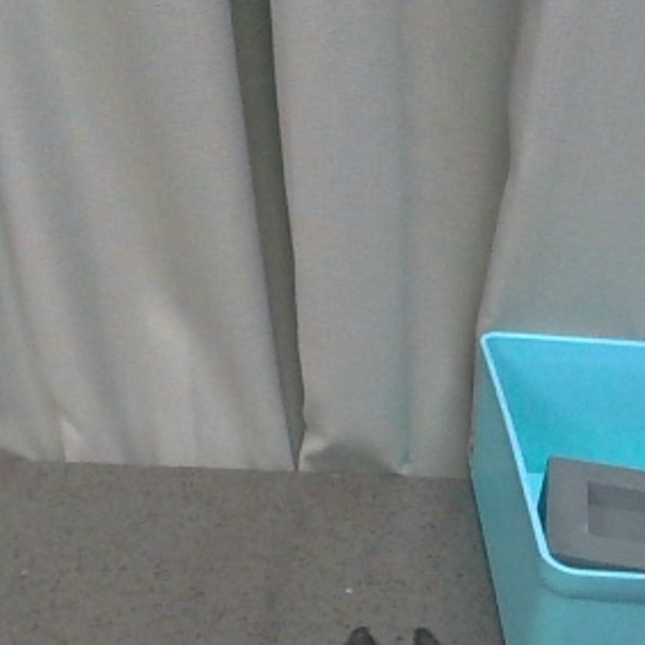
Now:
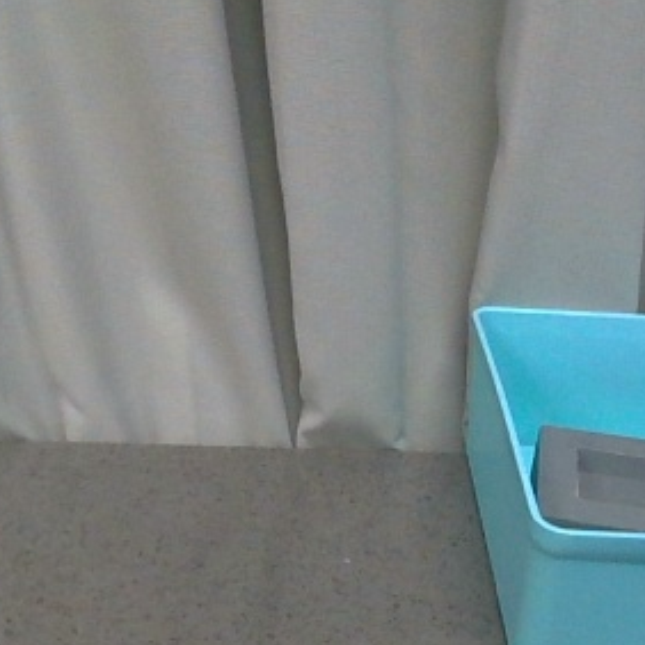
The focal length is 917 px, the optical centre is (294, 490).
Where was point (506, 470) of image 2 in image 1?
[513, 501]
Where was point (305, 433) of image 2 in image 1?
[307, 457]
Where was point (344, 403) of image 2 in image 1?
[348, 427]
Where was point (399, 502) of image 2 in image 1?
[402, 529]
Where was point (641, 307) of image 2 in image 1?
out of view
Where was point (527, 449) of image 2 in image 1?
[534, 479]
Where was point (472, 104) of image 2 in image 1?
[483, 127]
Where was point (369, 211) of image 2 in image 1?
[377, 234]
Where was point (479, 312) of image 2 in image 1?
[486, 337]
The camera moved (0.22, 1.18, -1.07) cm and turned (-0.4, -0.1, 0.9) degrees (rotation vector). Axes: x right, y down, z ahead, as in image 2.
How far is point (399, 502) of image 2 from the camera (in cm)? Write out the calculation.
In image 1: (402, 529)
Lens distortion: small
Without the rotation = (402, 529) rotated by (0.4, 0.1, -0.9) degrees = (404, 521)
Shift in y = 521 - 502 = 19 px
Pixels from centre = 521 - 490 = 31 px
Depth = (focal length * move down - pixels from centre * move ahead) / shift = (917 * 1.18 - 31 * (-1.07)) / 19 = (1082.06 - (-33.17)) / 19 = 1115.23 / 19 = 58.7 cm
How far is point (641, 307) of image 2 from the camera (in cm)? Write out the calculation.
In image 1: out of view, so can't triangulate
Depth ≈ 61.1 cm
